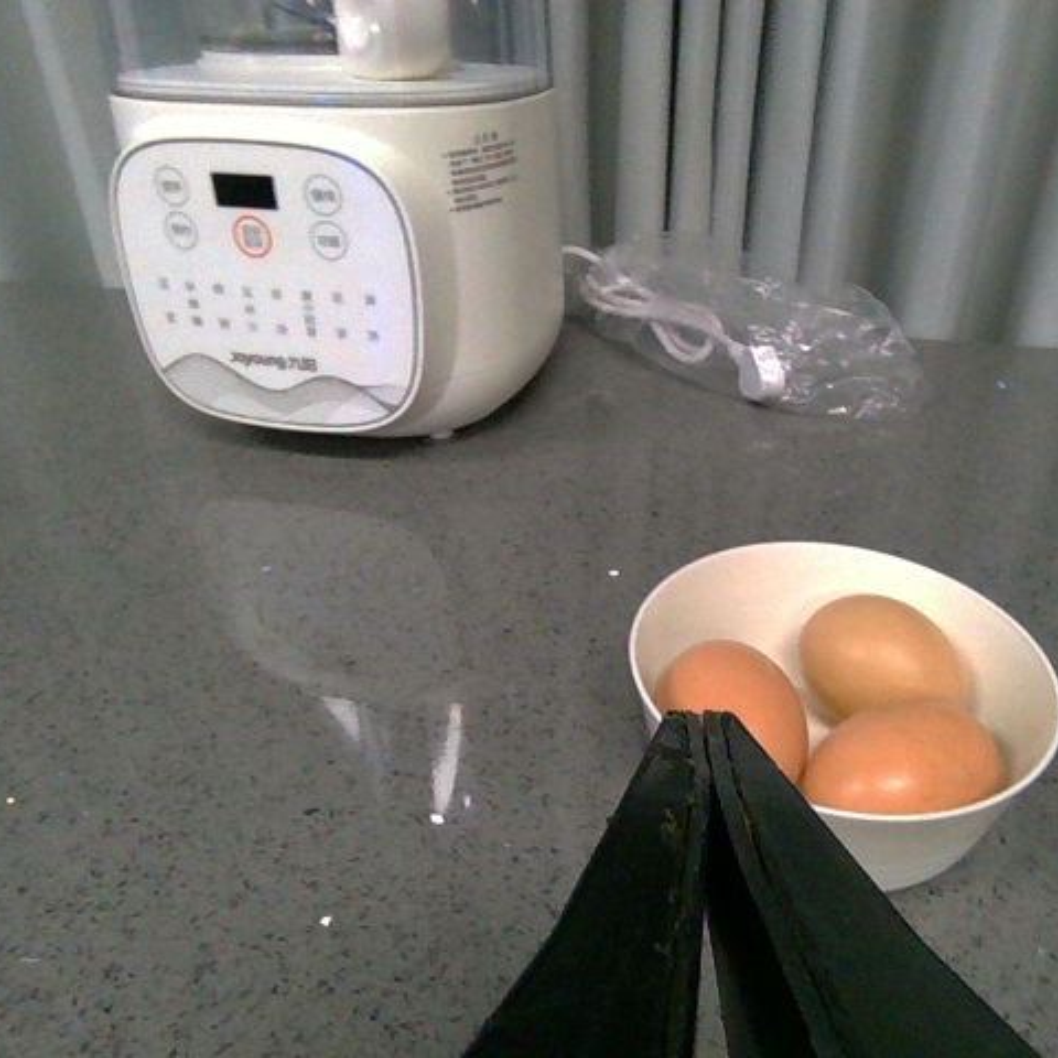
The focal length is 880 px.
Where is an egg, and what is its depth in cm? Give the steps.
Position in the image: (721, 673)
Edges: (673, 662), (808, 732)
Size in pixels = sqrt((808 - 673)^2 + (732 - 662)^2) = 152 px
Actual size ≈ 4.3 cm
Distance = focal length * actual size / size in pixels = 880 * 4.3 / 152 = 24.9 cm
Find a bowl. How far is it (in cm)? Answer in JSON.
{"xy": [754, 594], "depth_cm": 29.5}
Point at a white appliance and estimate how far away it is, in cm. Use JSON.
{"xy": [333, 177], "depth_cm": 36.3}
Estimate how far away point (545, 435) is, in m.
0.48
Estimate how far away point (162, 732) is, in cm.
28.1
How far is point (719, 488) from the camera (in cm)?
43.4
